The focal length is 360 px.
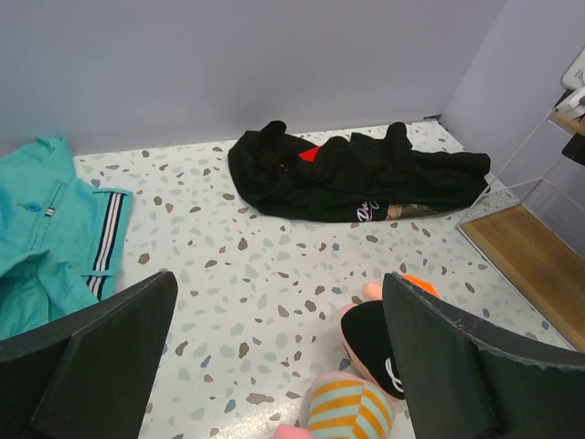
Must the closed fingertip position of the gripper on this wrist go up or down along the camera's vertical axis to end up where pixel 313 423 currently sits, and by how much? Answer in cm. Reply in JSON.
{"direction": "down", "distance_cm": 17.5}

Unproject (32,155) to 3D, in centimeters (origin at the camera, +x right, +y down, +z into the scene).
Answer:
(-42.2, -10.7, 55.9)

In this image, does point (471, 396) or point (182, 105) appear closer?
point (471, 396)

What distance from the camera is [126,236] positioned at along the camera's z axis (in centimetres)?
50.9

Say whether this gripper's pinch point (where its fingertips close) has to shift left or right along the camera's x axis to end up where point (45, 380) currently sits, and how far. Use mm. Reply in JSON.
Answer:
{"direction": "left", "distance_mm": 42}

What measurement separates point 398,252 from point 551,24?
22.69 inches

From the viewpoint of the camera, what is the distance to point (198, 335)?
1.435 feet

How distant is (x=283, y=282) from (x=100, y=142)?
41.2 cm

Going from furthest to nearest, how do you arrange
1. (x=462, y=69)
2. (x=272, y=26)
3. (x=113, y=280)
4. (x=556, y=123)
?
(x=462, y=69) → (x=272, y=26) → (x=556, y=123) → (x=113, y=280)

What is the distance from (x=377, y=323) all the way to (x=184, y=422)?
9.16 inches

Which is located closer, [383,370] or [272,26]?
[383,370]

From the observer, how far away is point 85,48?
51.3 cm

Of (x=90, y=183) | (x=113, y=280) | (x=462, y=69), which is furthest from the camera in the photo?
(x=462, y=69)

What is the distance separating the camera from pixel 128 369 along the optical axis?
104 mm

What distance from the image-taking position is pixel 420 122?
940mm

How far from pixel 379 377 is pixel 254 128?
1.767ft

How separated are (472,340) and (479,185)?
0.74 m

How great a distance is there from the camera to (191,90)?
24.54 inches

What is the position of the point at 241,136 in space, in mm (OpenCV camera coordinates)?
(-113, -171, 710)

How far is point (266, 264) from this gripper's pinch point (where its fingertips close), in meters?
0.38

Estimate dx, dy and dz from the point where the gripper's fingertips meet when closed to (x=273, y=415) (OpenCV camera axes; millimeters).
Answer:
(-19, 191, 246)

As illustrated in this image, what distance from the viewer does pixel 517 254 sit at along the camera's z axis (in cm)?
63.2

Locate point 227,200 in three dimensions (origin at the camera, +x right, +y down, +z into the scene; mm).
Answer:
(-119, -36, 596)

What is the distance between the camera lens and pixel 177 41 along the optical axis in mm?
557

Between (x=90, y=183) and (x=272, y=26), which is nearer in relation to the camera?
(x=90, y=183)

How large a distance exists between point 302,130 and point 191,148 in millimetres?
256

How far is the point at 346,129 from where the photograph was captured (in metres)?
0.83
